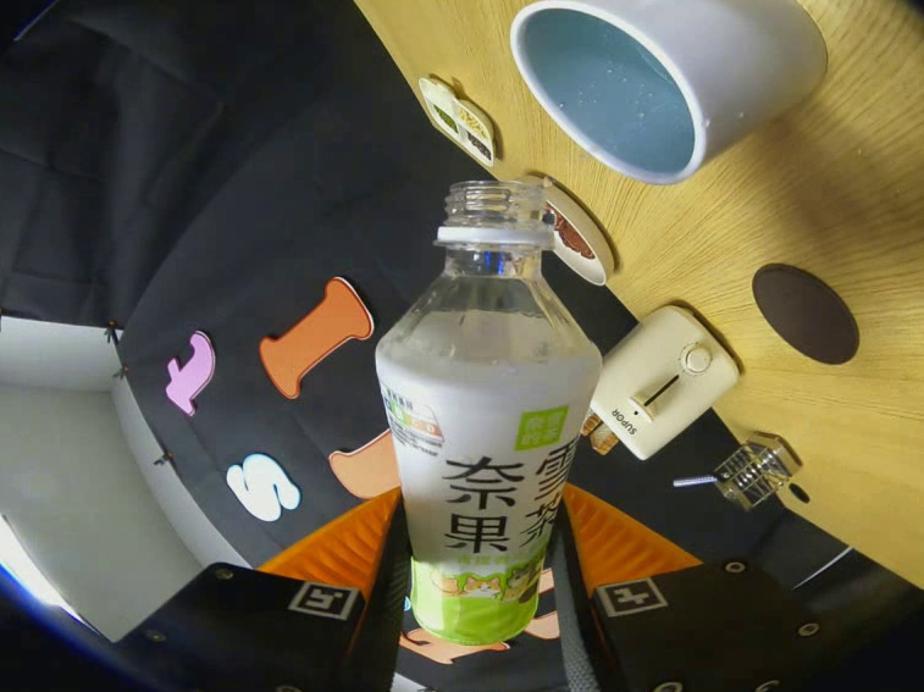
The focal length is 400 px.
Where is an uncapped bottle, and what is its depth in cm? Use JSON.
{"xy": [485, 405], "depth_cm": 8.3}
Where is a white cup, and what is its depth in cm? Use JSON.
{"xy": [665, 64], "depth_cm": 6.3}
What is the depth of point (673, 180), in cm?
10.6
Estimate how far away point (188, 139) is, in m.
0.830
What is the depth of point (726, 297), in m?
0.326
